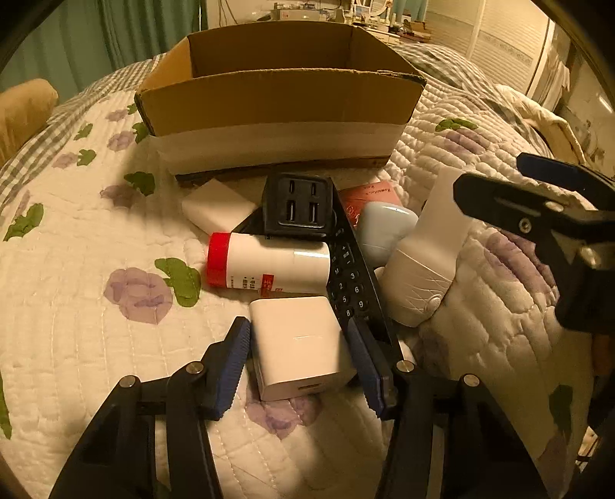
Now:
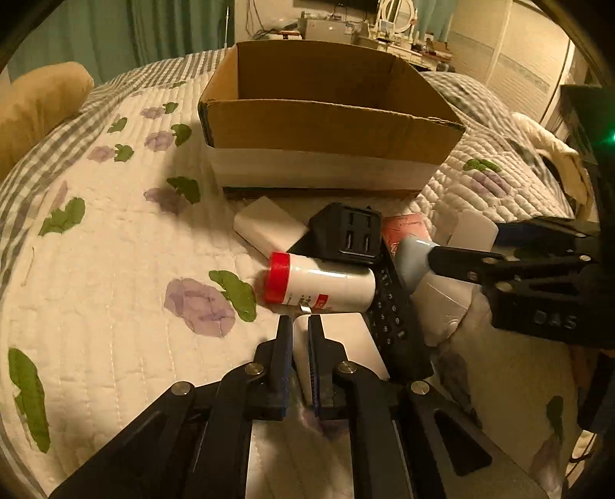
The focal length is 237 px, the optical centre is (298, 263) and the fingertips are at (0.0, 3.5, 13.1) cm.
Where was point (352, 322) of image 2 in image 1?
[314, 308]
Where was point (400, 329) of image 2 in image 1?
[366, 312]
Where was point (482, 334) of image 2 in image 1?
[468, 309]
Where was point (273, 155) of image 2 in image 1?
[217, 134]
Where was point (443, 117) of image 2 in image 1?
[396, 70]
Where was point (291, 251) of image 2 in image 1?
[236, 231]
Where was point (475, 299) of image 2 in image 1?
[459, 268]
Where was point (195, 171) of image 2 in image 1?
[153, 164]
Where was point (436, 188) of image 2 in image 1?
[407, 153]
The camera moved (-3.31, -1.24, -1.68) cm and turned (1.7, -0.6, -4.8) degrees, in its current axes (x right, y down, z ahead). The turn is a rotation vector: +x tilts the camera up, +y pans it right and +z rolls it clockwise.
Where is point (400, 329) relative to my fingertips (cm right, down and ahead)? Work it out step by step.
Same point in image 1: (366, 312)
Lens distortion: too large to triangulate
Estimated depth ≈ 13.6 cm
Right of the camera ≈ 6.5 cm
Down from the camera ≈ 4.2 cm
Offset = (right, down, depth) - fingertips = (6.5, 4.2, 13.6) - (0.0, 3.5, 13.1) = (6.5, 0.7, 0.5) cm
Between the fingers? no
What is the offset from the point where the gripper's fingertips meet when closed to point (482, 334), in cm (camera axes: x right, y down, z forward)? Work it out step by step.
Same point in image 1: (468, 309)
Lens distortion: too large to triangulate
Estimated depth ≈ 11.4 cm
Right of the camera ≈ 12.0 cm
Down from the camera ≈ 4.6 cm
Offset = (right, down, depth) - fingertips = (12.0, 4.6, 11.4) - (0.0, 3.5, 13.1) = (12.0, 1.1, -1.7) cm
Between the fingers? no
